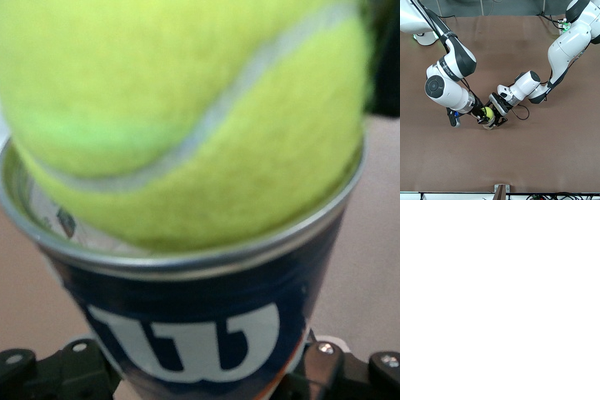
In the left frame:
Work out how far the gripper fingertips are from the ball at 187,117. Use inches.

Looks like 5.3 in.

